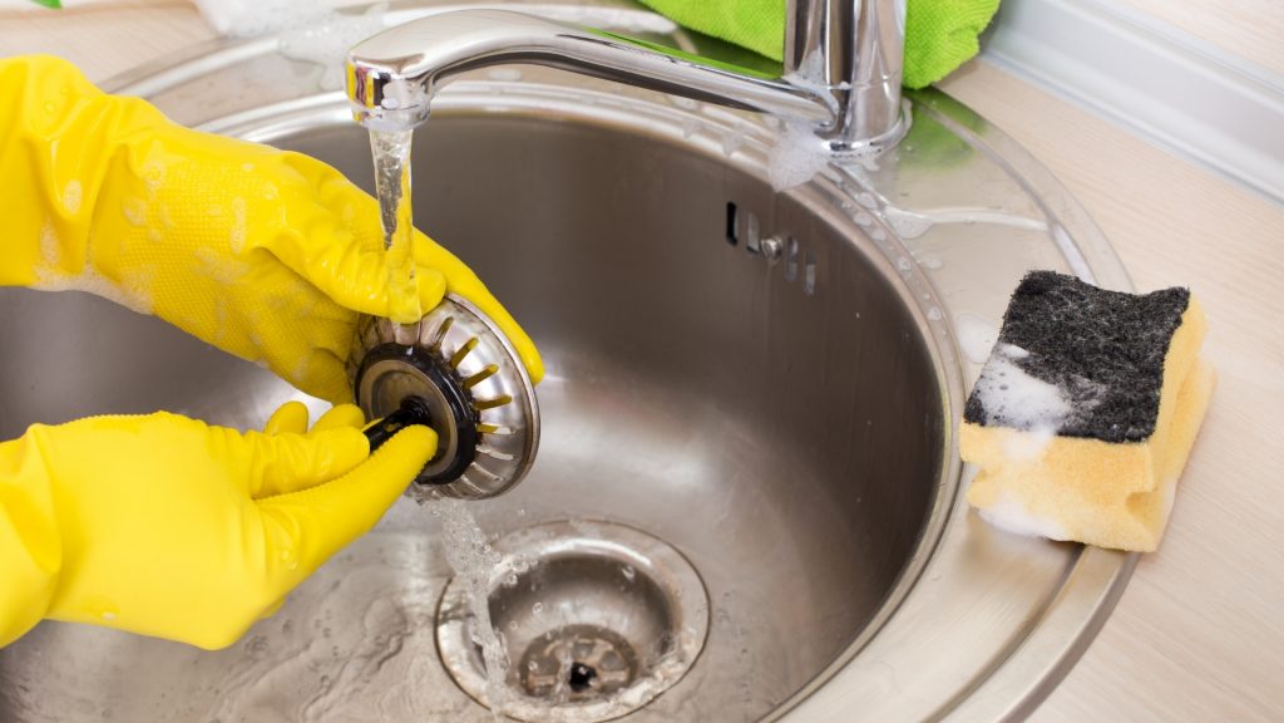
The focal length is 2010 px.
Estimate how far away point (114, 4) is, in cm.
93.4
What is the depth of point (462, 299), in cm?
75.5
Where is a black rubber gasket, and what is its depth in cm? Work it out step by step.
Pixel: (423, 411)
Opposite edges: (389, 343), (465, 471)
Size in the image = √((465 - 389)² + (471 - 343)²) = 149 px
True size ≈ 5.5 cm
Distance from the camera = focal length · true size / size in the image = 2010 · 5.5 / 149 = 74.2 cm
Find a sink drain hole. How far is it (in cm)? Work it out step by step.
Pixel: (581, 621)
Opposite edges: (439, 644), (706, 601)
Size in the image = √((706 - 439)² + (644 - 601)²) = 270 px
True size ≈ 11.8 cm
Distance from the camera = focal length · true size / size in the image = 2010 · 11.8 / 270 = 87.8 cm
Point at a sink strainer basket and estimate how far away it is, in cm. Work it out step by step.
Pixel: (450, 398)
Opposite edges: (379, 318), (520, 480)
Size in the image = √((520 - 379)² + (480 - 318)²) = 215 px
True size ≈ 8.0 cm
Distance from the camera = focal length · true size / size in the image = 2010 · 8.0 / 215 = 74.8 cm
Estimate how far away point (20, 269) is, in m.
0.774
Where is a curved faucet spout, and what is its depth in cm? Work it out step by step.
Pixel: (558, 45)
Opposite edges: (351, 53), (836, 103)
Size in the image = √((836 - 351)² + (103 - 53)²) = 488 px
True size ≈ 16.6 cm
Distance from the camera = focal length · true size / size in the image = 2010 · 16.6 / 488 = 68.4 cm
